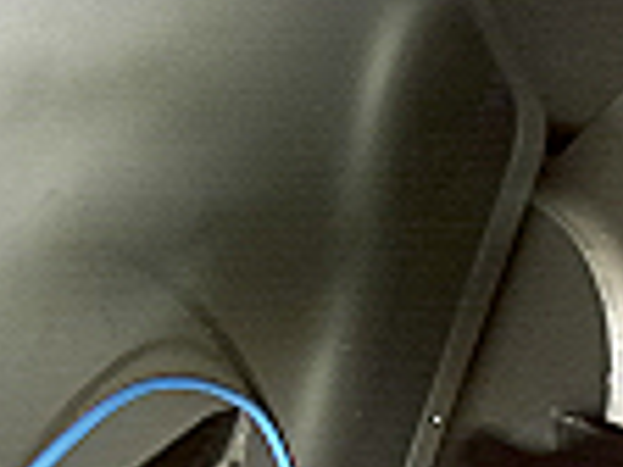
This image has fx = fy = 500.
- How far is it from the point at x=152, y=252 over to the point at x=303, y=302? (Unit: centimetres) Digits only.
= 5.6
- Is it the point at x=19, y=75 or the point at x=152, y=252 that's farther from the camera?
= point at x=152, y=252
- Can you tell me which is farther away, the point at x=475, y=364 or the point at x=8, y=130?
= point at x=475, y=364
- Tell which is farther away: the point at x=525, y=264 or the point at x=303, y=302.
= point at x=303, y=302
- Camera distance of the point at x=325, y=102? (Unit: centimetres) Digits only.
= 16.4
